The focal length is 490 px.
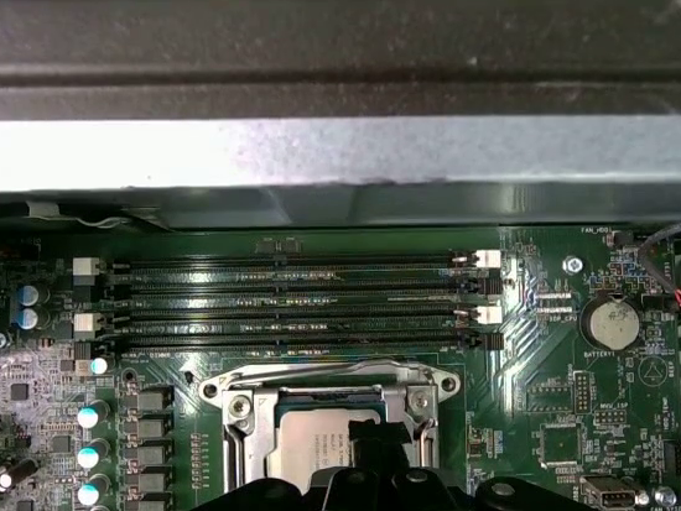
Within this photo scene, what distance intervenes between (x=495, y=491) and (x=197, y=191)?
0.298 feet

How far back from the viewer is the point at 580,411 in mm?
195

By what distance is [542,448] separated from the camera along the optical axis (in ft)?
0.640

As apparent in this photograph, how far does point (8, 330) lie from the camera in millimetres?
193

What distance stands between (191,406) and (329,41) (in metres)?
0.177

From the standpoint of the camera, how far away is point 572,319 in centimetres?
19.7

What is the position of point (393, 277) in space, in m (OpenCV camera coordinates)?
(0.021, 0.009, 0.194)

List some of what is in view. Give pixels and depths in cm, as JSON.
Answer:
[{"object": "green board", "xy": [546, 382], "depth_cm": 19.6}, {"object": "cover", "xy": [329, 385], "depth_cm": 19.2}]

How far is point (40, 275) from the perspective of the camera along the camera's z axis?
19.4cm

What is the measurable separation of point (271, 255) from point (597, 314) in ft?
0.429

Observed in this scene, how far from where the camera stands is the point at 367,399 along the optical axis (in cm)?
18.9

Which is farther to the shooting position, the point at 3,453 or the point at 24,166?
the point at 3,453

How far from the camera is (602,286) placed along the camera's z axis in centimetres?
19.7

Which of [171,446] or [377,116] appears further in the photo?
[171,446]

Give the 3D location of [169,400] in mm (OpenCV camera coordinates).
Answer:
(-67, 57, 192)

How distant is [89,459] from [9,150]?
0.569ft

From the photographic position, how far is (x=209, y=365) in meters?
0.194

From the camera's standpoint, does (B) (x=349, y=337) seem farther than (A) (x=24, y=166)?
Yes
